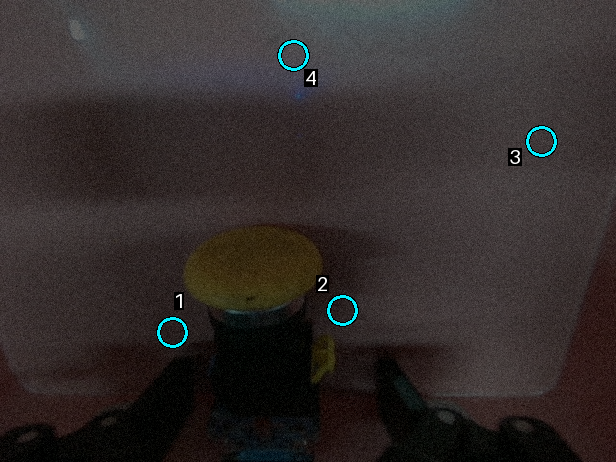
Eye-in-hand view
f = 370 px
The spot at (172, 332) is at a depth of fourteen centimetres.
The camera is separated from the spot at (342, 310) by thirteen centimetres.
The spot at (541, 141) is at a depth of eleven centimetres.
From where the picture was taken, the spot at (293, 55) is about ten centimetres away.
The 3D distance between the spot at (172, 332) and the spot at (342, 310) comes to six centimetres.
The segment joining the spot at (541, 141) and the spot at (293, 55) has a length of seven centimetres.
